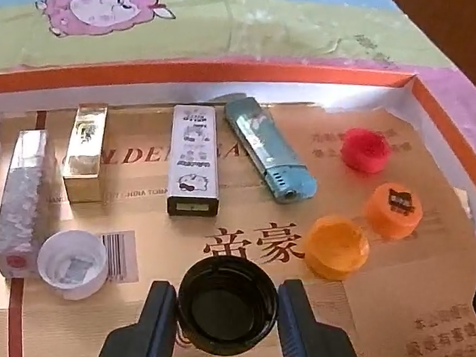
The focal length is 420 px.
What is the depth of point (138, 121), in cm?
25.0
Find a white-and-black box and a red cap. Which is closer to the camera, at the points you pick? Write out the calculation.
White-and-black box: pixel (193, 161), depth ≈ 21.5 cm
Red cap: pixel (367, 149), depth ≈ 24.4 cm
Depths: 21.5 < 24.4
Answer: white-and-black box
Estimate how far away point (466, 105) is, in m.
0.342
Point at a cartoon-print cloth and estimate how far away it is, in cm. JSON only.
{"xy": [68, 11], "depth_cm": 35.0}
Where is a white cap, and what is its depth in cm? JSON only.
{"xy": [71, 260], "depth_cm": 17.6}
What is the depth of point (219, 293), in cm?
13.3
